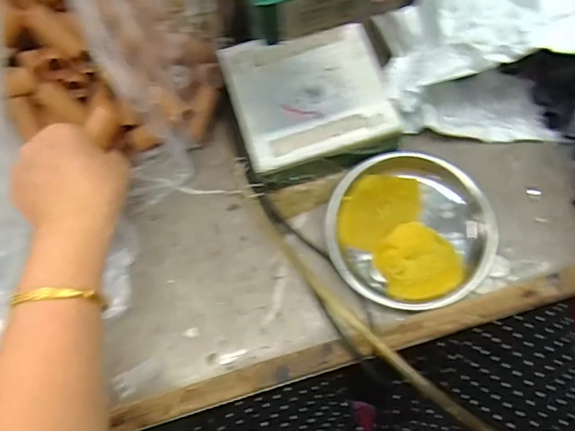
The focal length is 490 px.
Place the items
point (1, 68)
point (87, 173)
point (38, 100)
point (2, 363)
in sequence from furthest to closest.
point (38, 100)
point (1, 68)
point (87, 173)
point (2, 363)

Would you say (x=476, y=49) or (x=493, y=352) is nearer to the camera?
(x=476, y=49)

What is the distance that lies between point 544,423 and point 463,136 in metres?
0.261

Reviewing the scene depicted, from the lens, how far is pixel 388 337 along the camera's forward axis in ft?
1.208

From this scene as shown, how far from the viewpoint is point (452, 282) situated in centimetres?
39.4

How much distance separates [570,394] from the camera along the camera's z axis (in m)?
0.448

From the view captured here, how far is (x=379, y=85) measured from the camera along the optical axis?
1.335 feet

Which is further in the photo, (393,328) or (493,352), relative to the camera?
(493,352)

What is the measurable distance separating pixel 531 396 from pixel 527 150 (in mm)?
222

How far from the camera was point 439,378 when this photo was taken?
0.493m

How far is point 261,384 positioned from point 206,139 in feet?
0.711

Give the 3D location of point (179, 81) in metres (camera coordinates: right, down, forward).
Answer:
(-0.092, -0.114, 0.416)

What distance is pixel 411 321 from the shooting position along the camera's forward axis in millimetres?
371

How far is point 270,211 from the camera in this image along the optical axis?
41.1 cm

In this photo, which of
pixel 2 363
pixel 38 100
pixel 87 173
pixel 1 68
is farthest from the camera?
pixel 38 100

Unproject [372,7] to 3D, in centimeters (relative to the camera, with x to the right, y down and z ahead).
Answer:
(4.5, -11.1, 26.1)

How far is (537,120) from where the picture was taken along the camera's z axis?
1.420 feet

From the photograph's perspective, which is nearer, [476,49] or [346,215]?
[476,49]

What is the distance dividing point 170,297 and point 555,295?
30.3cm

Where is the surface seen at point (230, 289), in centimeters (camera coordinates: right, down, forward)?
(-4.7, 6.1, 40.6)

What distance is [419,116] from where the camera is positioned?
42.2 cm

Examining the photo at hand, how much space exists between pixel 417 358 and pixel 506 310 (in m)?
0.193

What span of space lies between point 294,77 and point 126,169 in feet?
0.517
